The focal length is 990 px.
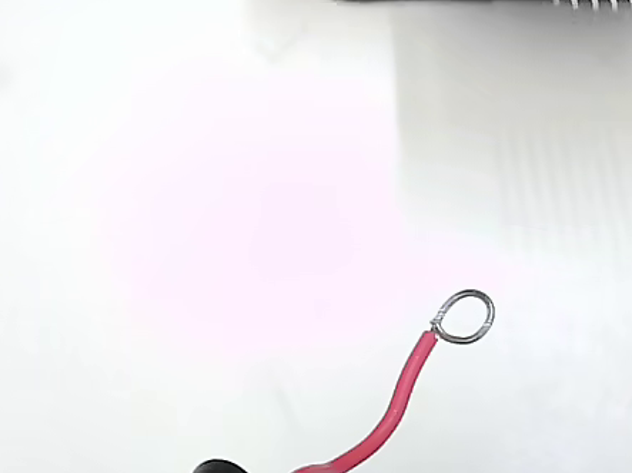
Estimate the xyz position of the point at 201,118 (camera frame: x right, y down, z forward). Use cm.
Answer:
(-3.7, -3.9, 31.9)

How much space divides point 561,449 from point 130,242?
14.2 cm

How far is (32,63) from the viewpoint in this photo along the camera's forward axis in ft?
1.129

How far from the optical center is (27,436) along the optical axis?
26.9 centimetres

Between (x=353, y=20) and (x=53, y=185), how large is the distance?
115 mm

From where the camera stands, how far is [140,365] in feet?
0.903

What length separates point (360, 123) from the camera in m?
0.307

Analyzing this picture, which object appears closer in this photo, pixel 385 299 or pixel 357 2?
pixel 385 299

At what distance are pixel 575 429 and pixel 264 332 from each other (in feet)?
0.295

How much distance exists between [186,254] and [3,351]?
0.211 feet

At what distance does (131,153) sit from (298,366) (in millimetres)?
97

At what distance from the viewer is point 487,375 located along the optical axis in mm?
258

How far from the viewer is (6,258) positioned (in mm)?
302

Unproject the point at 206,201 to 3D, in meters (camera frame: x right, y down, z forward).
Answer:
(-0.034, -0.011, 0.302)

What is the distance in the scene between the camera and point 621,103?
0.977 ft

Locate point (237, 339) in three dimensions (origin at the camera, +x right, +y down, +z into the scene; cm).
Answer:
(-2.2, 2.9, 27.5)

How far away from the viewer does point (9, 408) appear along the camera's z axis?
275mm

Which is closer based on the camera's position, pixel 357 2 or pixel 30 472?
pixel 30 472

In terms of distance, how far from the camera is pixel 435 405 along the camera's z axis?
25.6 cm

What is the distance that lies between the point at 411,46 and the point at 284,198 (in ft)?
0.229
